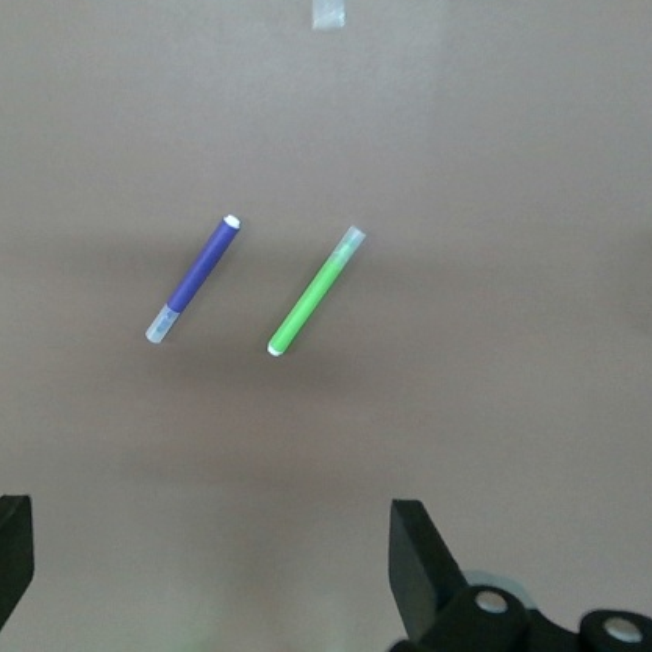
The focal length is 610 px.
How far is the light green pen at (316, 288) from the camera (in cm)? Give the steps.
Actual size ≈ 13.2 cm
Edge pixels: (271, 354), (358, 230)
Size in the image = √((358 − 271)² + (354 − 230)²) = 151 px
Depth = focal length × actual size ÷ size in the image = 610 × 13.2 ÷ 151 = 53.3 cm
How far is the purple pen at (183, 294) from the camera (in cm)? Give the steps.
Actual size ≈ 13.6 cm
Edge pixels: (151, 342), (235, 217)
Size in the image = √((235 − 151)² + (342 − 217)²) = 151 px
Depth = focal length × actual size ÷ size in the image = 610 × 13.6 ÷ 151 = 54.9 cm
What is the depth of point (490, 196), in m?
0.50
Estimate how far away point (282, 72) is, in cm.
48.8
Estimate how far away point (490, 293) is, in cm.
52.4
